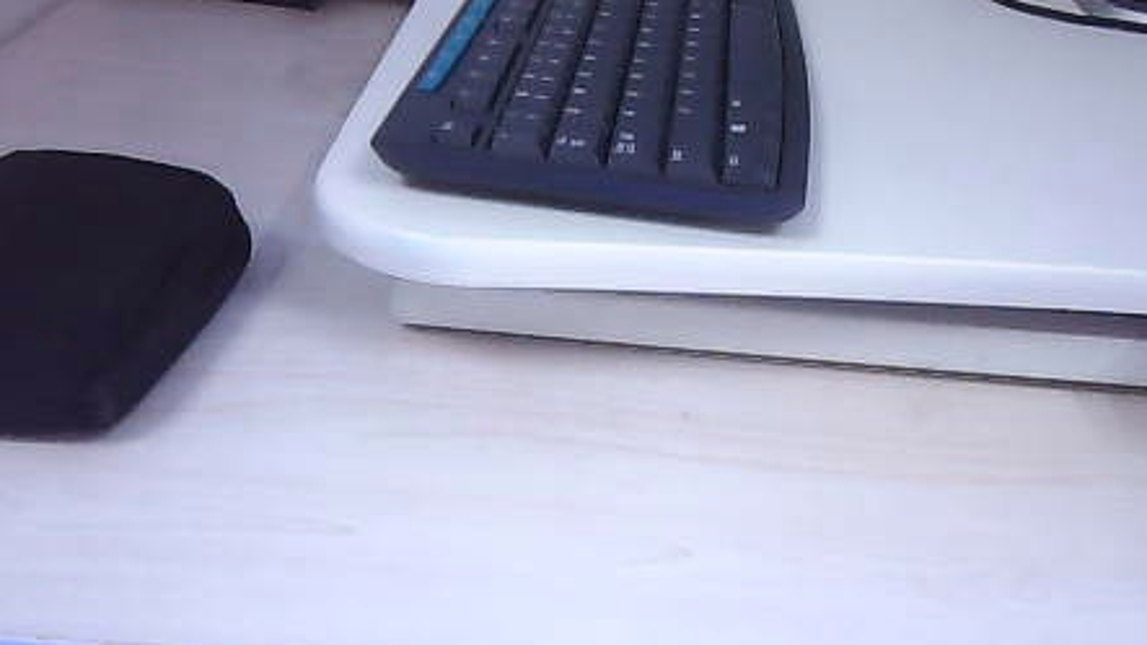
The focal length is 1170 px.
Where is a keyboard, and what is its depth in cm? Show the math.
Position in the image: (620, 71)
Opposite edges: (451, 24), (803, 69)
Apparent size = sqrt((803 - 451)**2 + (69 - 24)**2) = 355 px
True size ~ 14.4 cm
Depth = focal length * true size / apparent size = 1170 * 14.4 / 355 = 47.5 cm
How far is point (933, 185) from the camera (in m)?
0.45
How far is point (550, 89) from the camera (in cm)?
42.5
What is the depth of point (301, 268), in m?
0.46
